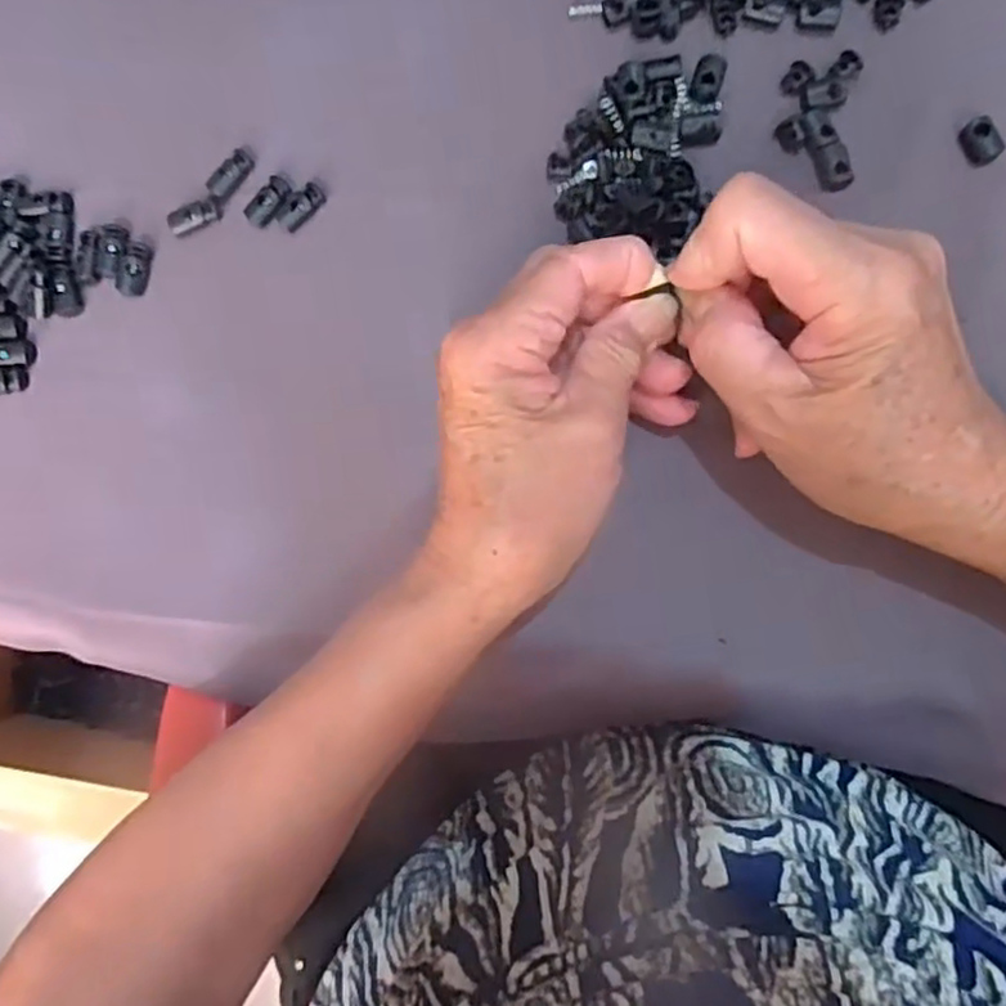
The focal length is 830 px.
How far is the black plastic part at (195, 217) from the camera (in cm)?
33.6
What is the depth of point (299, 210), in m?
0.329
